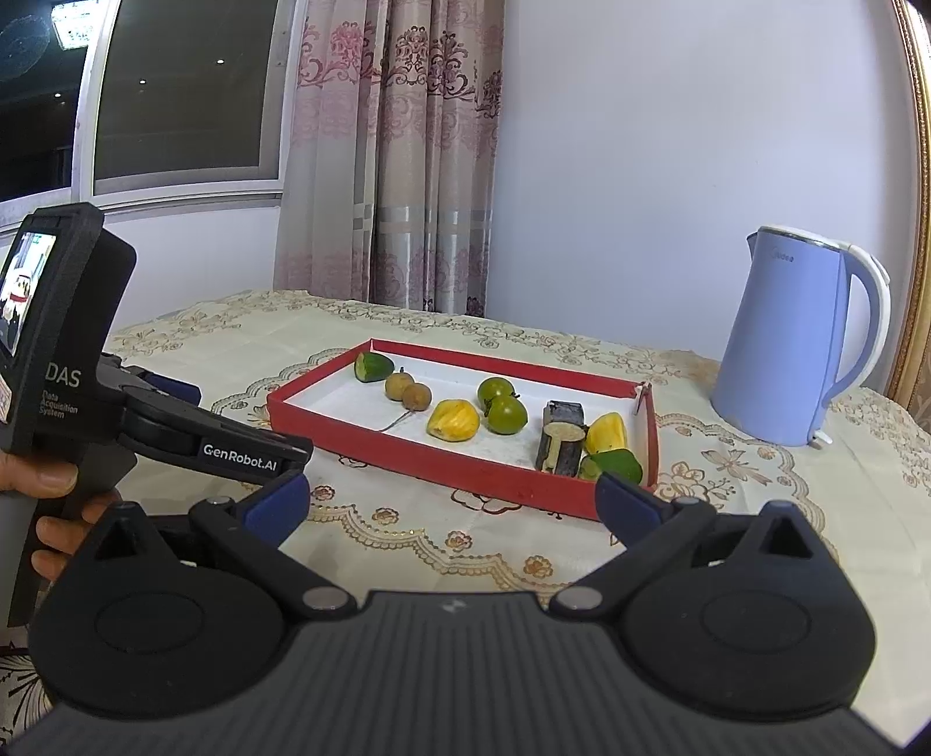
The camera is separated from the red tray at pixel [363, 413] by 40.5 cm.
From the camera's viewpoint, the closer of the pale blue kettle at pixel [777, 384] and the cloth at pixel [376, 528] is the cloth.
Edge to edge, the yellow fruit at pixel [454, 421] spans 4.3 cm.
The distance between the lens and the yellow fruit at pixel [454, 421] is 35.8 cm.
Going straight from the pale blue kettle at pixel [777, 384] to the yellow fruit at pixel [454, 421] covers 35.2 cm.
